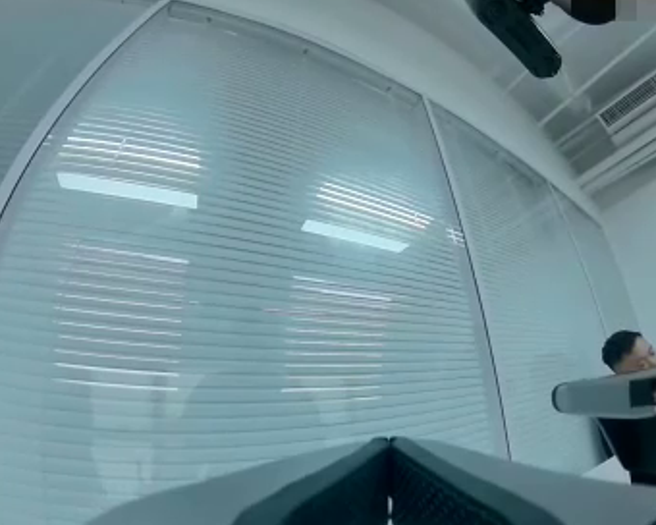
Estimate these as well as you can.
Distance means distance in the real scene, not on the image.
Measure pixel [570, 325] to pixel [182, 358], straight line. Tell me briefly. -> 1286 mm
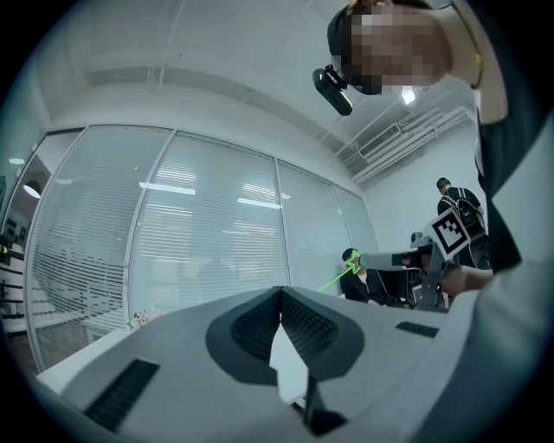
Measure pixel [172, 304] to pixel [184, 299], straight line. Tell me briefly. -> 76 mm
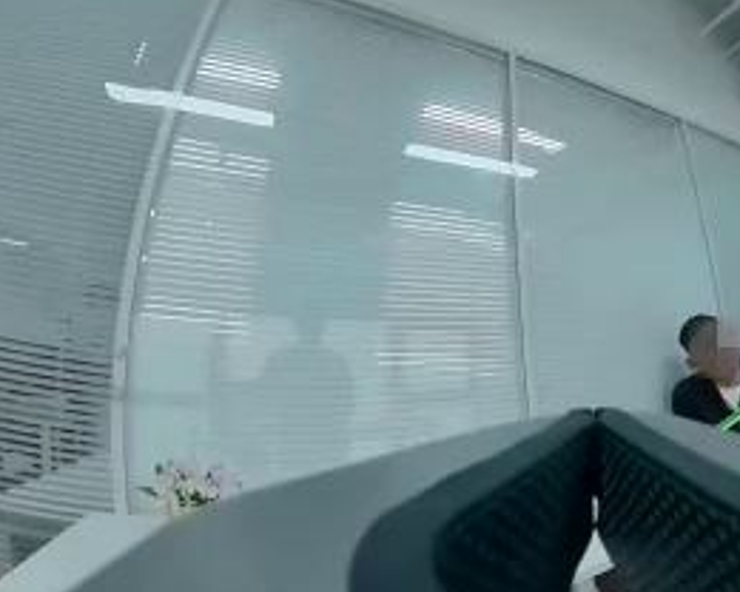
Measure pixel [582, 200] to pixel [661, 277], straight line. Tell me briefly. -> 479 mm
